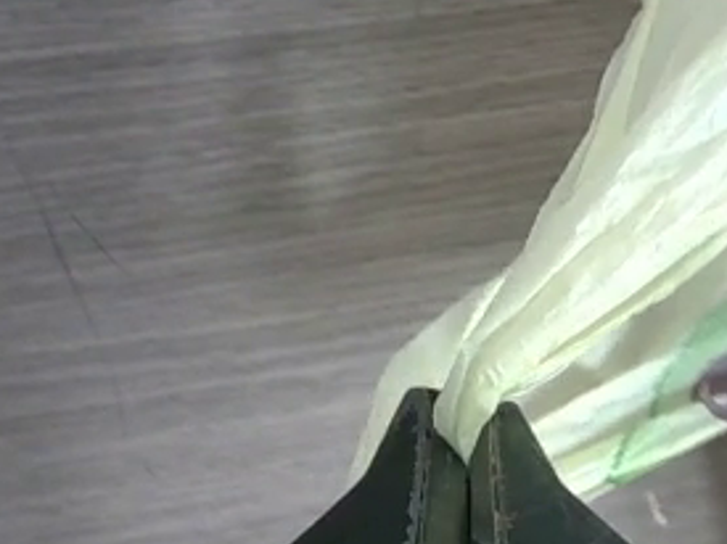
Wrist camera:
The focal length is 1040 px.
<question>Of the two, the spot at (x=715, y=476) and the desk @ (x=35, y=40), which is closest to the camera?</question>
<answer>the desk @ (x=35, y=40)</answer>
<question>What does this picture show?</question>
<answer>A gripper's two dark fingers are pinching a thin, crumpled, pale sheet of material above a grey surface with a streaky grain.</answer>
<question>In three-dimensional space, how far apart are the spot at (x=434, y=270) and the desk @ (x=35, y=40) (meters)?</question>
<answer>0.09 metres</answer>
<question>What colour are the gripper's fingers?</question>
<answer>Dark grey or black</answer>
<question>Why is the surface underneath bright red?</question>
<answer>The surface isn't bright red; it's grey with a streaky grain.</answer>
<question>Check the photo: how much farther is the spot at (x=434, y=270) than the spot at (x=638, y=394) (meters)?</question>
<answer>0.05 metres</answer>
